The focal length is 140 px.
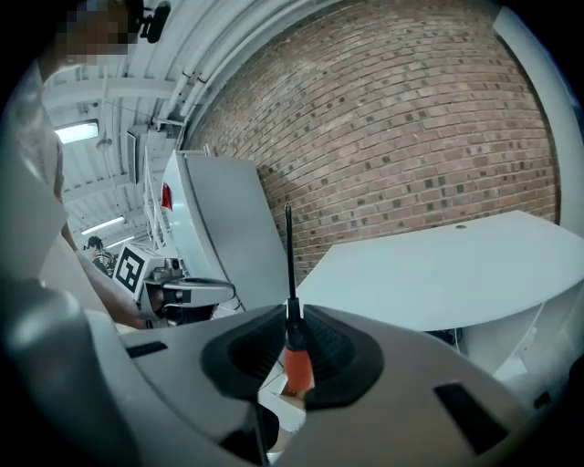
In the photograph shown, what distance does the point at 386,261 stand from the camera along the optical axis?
536mm

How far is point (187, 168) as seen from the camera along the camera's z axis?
514mm

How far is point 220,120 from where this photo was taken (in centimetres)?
108.4

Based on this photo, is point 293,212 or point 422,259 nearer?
point 422,259

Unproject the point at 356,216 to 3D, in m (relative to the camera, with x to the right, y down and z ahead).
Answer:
(0.371, -0.118, 0.781)

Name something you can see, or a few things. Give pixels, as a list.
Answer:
- screwdriver (296, 363)

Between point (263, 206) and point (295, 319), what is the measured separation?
0.868 meters

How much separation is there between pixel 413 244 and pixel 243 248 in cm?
85.3

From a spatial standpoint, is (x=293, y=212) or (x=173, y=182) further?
(x=293, y=212)

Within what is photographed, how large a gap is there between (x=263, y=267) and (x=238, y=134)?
1178mm

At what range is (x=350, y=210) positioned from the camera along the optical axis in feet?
2.580

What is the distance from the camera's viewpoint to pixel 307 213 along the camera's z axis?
3.111 feet

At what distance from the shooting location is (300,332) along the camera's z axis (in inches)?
4.21

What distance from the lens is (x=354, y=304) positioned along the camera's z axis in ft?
1.390

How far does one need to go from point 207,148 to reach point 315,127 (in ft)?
4.459

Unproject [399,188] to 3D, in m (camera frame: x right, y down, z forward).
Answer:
(0.557, -0.255, 0.609)

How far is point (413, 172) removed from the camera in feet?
1.781

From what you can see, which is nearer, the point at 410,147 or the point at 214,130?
the point at 410,147
